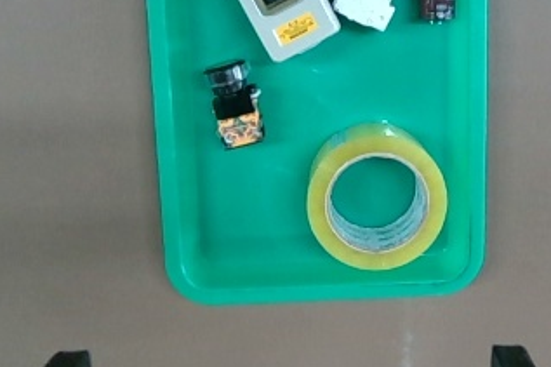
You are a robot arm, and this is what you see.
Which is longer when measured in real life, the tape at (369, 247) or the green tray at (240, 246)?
The green tray.
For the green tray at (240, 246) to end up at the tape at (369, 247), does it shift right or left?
Right.
